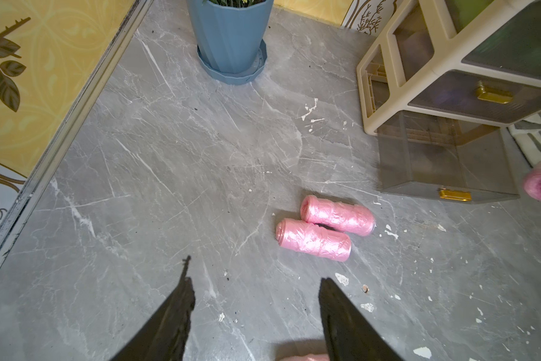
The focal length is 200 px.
**Sideways distance, fingertips to the pink roll seen at column 303, row 237?
[A] left: 6.7 cm
[B] right: 6.7 cm**
B

**Sideways distance, fingertips to the potted plant seen at column 229, row 23?
[A] right: 3.4 cm
[B] left: 3.4 cm**
B

**up/down in my cam frame to face the potted plant seen at column 229, row 23
[A] down
[B] up**
B

